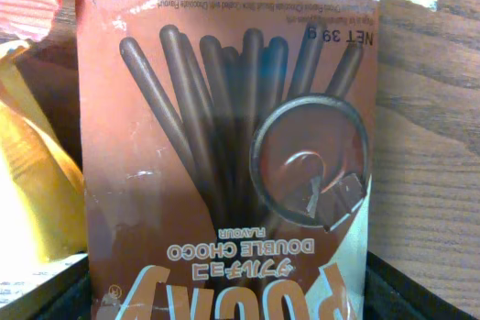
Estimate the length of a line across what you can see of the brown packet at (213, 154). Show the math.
Actual size ≈ 7.0 cm
Opposite edges: (82, 154), (370, 154)
Size in pixels = 370 − 82 = 288 px
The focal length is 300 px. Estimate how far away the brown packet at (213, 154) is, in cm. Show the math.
Distance from the camera = focal length × actual size / size in pixels = 300 × 7.0 / 288 = 7.3 cm
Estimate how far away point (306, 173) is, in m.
0.072
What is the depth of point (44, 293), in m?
0.062
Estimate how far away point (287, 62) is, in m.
0.071
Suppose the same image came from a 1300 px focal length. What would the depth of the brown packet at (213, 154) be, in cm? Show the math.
Distance from the camera = focal length × actual size / size in pixels = 1300 × 7.0 / 288 = 31.6 cm
